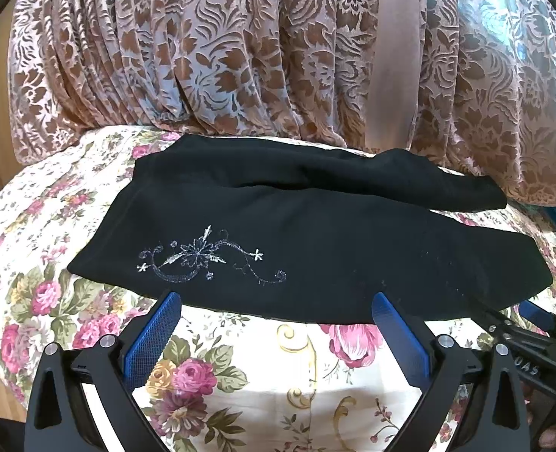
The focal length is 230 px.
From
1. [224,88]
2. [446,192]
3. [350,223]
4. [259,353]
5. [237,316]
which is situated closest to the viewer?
[259,353]

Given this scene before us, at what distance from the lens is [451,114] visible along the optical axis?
15.85 inches

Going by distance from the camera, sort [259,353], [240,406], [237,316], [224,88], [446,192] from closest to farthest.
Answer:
[240,406] → [259,353] → [237,316] → [446,192] → [224,88]

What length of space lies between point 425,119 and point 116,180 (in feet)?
2.247

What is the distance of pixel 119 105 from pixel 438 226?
0.733 m

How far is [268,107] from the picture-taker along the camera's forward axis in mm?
476

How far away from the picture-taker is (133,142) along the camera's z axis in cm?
43.0

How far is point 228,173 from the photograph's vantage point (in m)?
0.324

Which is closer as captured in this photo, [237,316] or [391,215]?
[237,316]

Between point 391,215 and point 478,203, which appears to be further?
point 478,203

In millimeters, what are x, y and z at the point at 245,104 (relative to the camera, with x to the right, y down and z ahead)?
(-72, -267, 462)

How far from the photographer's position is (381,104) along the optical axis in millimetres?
411

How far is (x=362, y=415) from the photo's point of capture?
0.125 m

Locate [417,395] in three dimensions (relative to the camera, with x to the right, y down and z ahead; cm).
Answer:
(11.7, 14.2, 13.1)

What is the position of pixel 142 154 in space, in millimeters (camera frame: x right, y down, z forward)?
(-280, -149, 411)

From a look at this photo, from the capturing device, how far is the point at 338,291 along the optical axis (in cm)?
20.9

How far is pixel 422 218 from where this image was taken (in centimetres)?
29.8

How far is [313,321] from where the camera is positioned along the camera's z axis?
18.9 cm

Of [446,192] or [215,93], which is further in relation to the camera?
[215,93]

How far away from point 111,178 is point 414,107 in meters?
0.621

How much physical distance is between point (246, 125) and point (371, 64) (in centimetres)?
31.8

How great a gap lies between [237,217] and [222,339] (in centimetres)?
14.0

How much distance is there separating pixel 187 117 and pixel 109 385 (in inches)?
22.21
